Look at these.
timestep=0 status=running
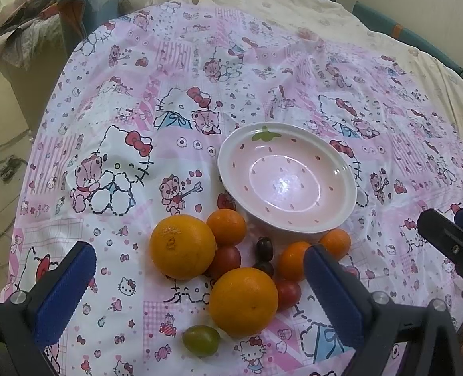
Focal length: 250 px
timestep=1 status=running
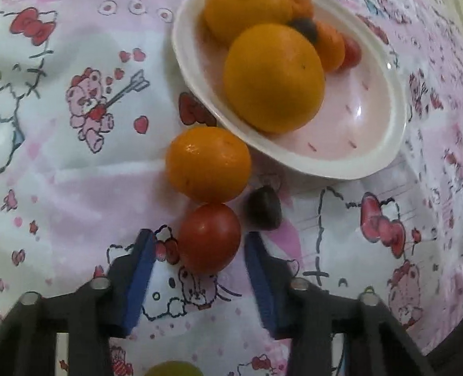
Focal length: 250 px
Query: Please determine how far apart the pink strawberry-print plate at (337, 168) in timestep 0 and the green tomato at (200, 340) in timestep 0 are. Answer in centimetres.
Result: roughly 29.8 centimetres
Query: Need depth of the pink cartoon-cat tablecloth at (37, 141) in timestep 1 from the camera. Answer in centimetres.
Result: roughly 10.6 centimetres
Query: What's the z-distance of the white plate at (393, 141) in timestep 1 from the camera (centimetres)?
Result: roughly 15.6 centimetres
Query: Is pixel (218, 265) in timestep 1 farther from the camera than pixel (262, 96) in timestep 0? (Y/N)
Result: N
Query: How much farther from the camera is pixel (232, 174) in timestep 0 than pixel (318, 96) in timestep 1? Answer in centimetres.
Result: 19.7 centimetres
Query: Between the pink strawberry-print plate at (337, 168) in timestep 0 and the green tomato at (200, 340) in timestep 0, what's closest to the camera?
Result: the green tomato
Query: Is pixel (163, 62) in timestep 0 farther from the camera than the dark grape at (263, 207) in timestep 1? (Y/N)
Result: Y
